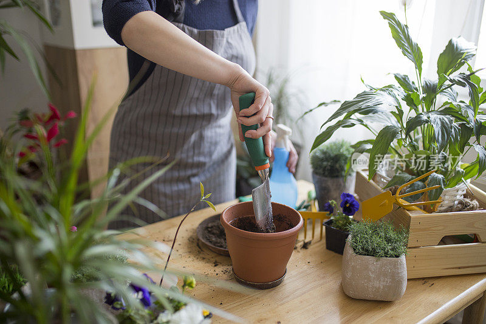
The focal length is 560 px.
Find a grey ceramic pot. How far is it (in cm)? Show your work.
Pixel: (372, 276)
Endpoints: (341, 268), (406, 284)
Span in the image = √((406 - 341)² + (284 - 268)²) = 67 px
Physical span ≈ 12.1 cm
Distance = focal length · physical span / span in the image = 560 · 12.1 / 67 = 101.1 cm
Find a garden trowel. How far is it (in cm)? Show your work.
Pixel: (262, 171)
Endpoints: (246, 93), (268, 232)
Span in the image = √((268 - 246)² + (232 - 93)²) = 141 px
Physical span ≈ 27.3 cm
Distance = focal length · physical span / span in the image = 560 · 27.3 / 141 = 108.4 cm
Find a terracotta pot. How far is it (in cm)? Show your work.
Pixel: (260, 245)
Endpoints: (251, 202), (262, 287)
Span in the image = √((262 - 251)² + (287 - 202)²) = 86 px
Physical span ≈ 16.1 cm
Distance = focal length · physical span / span in the image = 560 · 16.1 / 86 = 104.8 cm
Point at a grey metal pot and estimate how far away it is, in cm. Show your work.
Pixel: (332, 188)
Endpoints: (315, 192), (355, 182)
Span in the image = √((355 - 315)² + (192 - 182)²) = 41 px
Physical span ≈ 10.0 cm
Distance = focal length · physical span / span in the image = 560 · 10.0 / 41 = 136.6 cm
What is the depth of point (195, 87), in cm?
140.3
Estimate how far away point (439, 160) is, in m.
1.15
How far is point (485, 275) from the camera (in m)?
1.12
